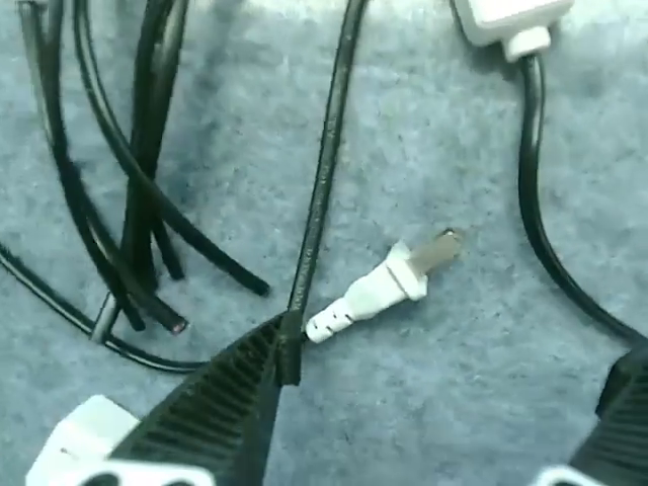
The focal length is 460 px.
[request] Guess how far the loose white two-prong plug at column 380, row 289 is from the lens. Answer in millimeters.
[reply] 136 mm
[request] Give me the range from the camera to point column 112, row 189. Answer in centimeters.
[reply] 15.1 cm
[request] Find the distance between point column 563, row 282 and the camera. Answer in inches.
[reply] 5.2 in
